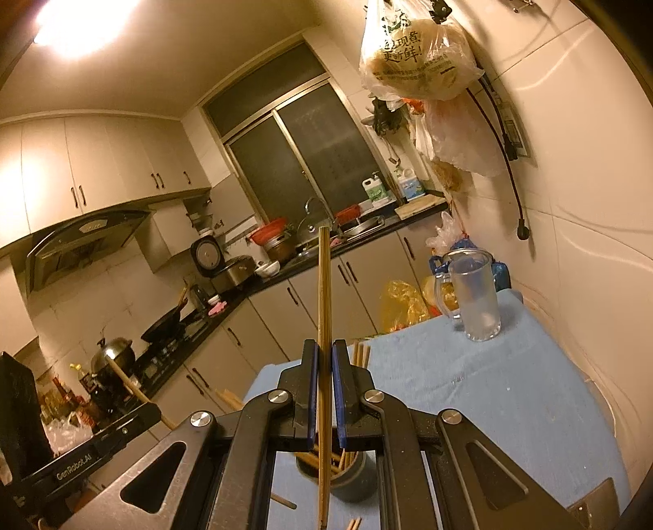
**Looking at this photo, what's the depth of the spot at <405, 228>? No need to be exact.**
51in

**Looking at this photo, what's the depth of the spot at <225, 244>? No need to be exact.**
85in

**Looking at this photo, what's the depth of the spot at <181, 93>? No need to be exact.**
56in

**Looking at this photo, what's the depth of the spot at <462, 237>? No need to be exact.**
41in

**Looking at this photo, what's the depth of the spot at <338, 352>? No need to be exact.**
4in

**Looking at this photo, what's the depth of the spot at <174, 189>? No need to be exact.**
60in

